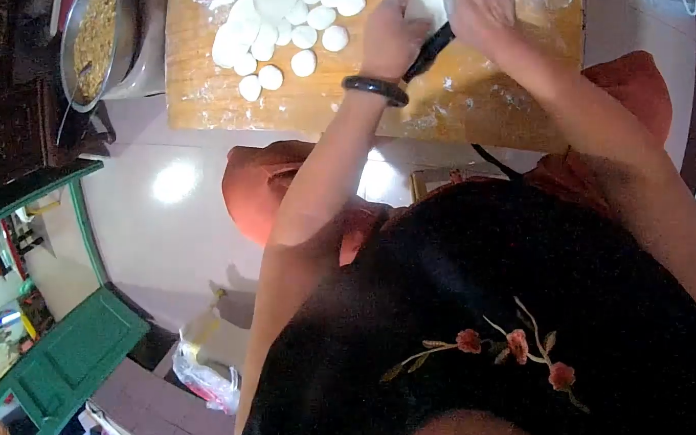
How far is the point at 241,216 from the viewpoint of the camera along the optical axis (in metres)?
0.484

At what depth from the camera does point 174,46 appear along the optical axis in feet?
1.514

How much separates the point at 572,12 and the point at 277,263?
0.519 meters

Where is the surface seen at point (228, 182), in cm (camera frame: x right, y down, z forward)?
(-20.4, -5.6, 50.9)

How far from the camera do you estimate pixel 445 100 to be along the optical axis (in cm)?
40.5

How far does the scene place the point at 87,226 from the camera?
1540 millimetres

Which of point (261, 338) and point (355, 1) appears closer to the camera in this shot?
point (261, 338)

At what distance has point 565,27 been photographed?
1.033ft

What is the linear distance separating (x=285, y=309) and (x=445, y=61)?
376 mm

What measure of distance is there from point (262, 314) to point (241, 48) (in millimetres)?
401

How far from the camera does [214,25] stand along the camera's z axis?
430mm

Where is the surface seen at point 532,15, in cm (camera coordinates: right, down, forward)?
(25.5, -28.3, 32.2)

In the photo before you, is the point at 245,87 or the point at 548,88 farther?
the point at 245,87

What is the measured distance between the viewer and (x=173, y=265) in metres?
1.511

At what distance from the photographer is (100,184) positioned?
4.561ft

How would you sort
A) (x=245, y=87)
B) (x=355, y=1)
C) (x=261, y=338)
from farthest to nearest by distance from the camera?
(x=245, y=87), (x=355, y=1), (x=261, y=338)

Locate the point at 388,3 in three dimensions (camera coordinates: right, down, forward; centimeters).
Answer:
(4.4, -25.2, 31.1)

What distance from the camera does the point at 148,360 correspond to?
53.87 inches

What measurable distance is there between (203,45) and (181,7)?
0.101 metres

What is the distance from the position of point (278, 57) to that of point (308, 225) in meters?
0.286

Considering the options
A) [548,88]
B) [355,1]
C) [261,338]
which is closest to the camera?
[261,338]

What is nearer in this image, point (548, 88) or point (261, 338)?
point (261, 338)

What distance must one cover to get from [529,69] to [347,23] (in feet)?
0.847
